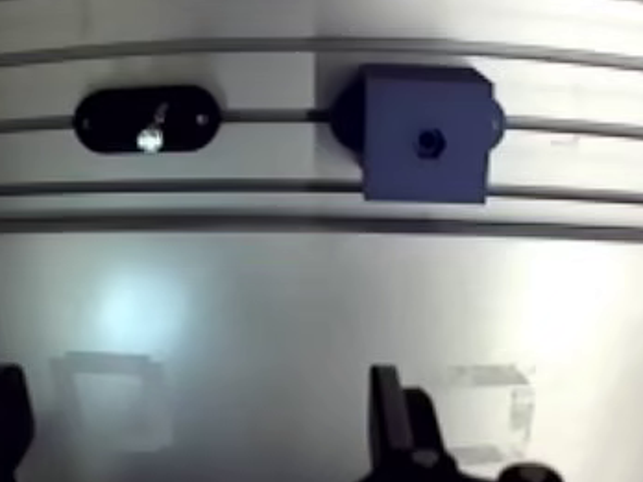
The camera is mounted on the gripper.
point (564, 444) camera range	21.9 in
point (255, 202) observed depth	19.8 in
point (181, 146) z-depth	18.7 in
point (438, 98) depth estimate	15.8 in
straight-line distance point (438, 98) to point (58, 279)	12.3 in
